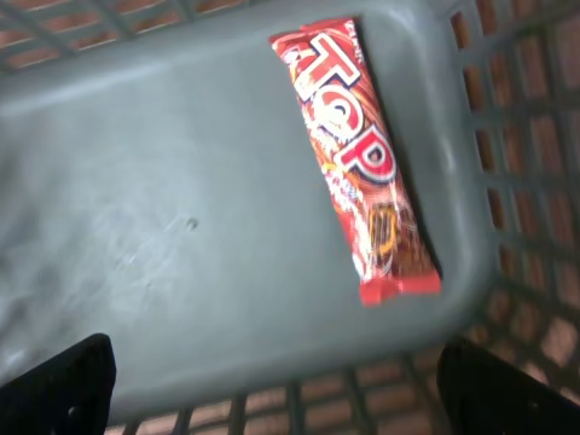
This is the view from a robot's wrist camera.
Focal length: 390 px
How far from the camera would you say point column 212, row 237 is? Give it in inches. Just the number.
10.1
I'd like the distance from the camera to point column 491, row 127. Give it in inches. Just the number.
8.8
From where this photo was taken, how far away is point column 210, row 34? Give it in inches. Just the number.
9.0
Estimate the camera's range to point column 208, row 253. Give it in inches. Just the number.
10.2
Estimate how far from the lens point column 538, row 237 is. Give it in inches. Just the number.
8.5
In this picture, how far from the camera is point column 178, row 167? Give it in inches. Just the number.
9.7
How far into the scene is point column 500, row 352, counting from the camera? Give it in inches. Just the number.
9.2
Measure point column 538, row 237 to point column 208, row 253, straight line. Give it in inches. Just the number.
7.6
